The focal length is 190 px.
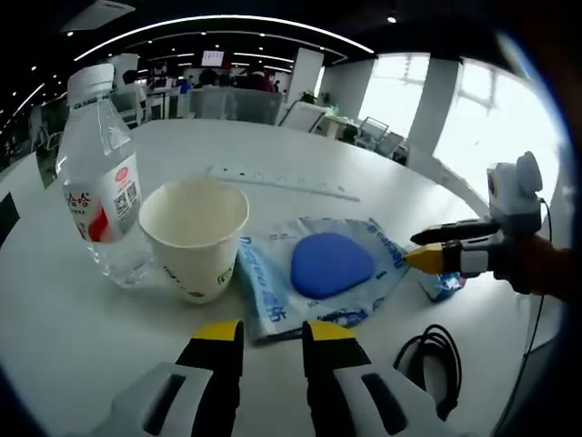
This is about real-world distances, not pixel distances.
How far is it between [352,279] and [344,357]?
0.12 metres

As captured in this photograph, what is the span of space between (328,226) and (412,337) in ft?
0.55

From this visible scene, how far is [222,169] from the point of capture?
31.9 centimetres

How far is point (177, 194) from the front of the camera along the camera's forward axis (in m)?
0.14

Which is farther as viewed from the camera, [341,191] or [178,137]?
[178,137]

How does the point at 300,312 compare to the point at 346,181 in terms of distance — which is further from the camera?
the point at 346,181

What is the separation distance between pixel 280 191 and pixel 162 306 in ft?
0.73

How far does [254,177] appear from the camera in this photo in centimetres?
30.9

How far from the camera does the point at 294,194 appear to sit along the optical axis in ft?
0.95

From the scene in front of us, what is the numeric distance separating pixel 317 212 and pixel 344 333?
0.20m

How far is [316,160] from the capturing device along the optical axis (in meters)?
0.42

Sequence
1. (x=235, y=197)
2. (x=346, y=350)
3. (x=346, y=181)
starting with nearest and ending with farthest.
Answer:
(x=346, y=350), (x=235, y=197), (x=346, y=181)

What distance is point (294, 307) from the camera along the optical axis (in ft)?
0.49

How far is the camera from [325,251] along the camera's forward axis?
0.20m

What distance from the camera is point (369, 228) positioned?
24.9 centimetres

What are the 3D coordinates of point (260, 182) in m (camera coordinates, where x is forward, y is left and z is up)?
(0.301, 0.040, 0.073)

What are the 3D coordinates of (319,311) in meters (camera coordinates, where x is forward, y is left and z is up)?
(0.154, -0.030, -0.072)

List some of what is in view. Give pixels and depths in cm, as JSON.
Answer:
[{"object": "white table", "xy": [273, 155], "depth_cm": 40.0}]
